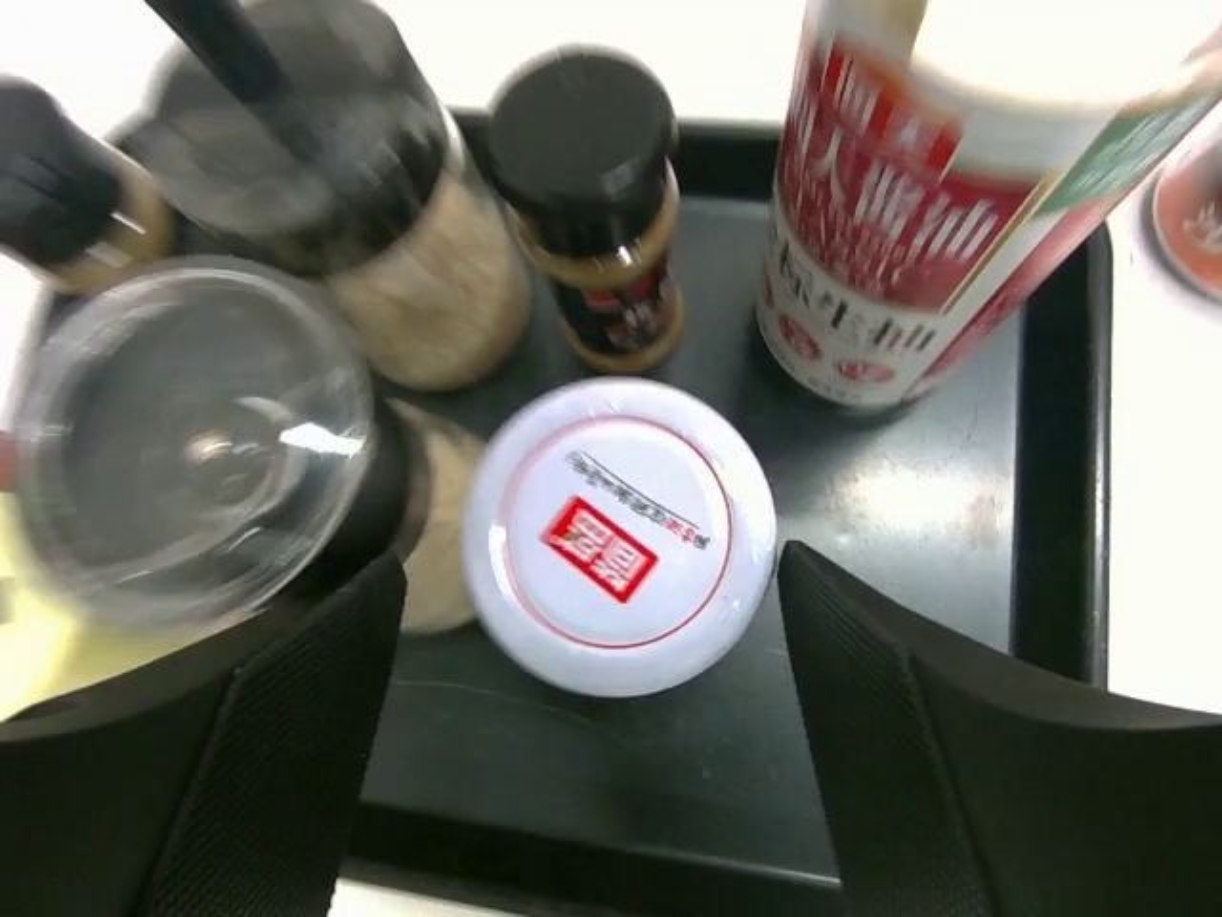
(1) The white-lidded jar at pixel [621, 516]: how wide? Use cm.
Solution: 5.9 cm
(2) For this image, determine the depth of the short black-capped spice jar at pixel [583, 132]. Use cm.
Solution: 15.1 cm
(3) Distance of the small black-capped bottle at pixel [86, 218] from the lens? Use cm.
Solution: 18.2 cm
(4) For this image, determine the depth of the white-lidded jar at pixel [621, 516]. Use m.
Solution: 0.143 m
